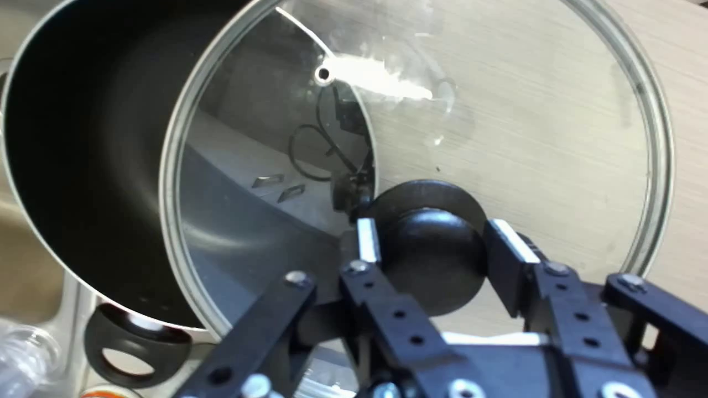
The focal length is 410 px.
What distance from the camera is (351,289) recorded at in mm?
114

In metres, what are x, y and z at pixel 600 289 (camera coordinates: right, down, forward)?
(0.075, 0.027, 0.125)

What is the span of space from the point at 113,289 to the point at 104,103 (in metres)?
0.155

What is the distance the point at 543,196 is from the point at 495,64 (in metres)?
0.129

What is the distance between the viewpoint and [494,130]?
0.354 meters

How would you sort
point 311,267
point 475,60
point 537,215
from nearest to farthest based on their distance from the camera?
point 311,267
point 475,60
point 537,215

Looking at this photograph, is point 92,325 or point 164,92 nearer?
point 164,92

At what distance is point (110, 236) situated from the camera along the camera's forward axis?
34.5 centimetres

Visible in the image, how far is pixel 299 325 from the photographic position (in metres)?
0.105

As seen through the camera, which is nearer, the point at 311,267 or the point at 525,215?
the point at 311,267

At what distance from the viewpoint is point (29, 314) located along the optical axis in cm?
43.5

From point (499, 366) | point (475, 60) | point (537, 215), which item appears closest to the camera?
point (499, 366)

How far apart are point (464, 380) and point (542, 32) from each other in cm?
32.7

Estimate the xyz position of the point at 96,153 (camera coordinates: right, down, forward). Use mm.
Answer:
(-222, -40, 347)

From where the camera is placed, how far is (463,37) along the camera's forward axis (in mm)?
327

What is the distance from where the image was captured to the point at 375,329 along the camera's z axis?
0.095 m

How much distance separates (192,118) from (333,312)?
130 millimetres

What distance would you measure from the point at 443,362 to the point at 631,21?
1.169 feet

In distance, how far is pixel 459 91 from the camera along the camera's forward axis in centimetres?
34.2

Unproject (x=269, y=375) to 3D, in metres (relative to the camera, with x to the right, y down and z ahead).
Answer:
(-0.019, 0.038, 0.088)

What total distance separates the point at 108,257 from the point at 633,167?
45.8 centimetres

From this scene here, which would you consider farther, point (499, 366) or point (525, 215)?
point (525, 215)

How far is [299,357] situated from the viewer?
11.4 centimetres
